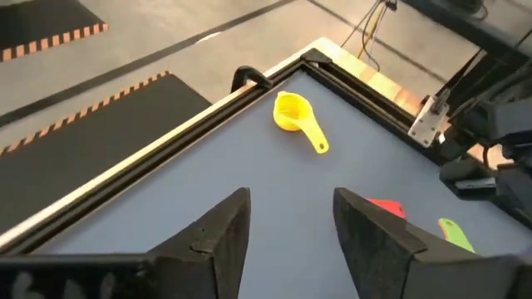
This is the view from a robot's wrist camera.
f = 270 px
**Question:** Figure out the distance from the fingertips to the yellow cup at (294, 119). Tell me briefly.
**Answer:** The separation between the fingertips and the yellow cup at (294, 119) measures 404 millimeters.

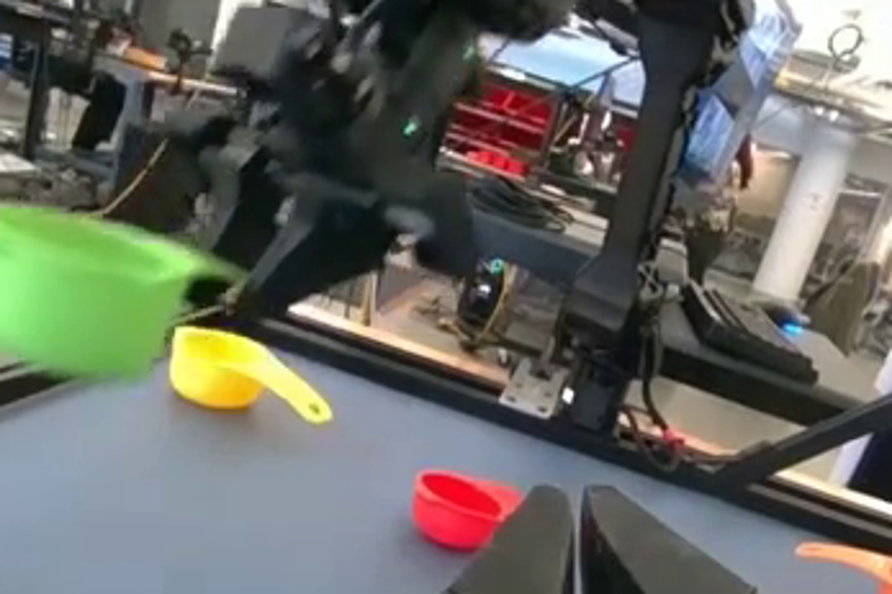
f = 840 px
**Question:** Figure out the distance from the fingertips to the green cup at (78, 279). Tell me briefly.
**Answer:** The separation between the fingertips and the green cup at (78, 279) measures 246 millimeters.

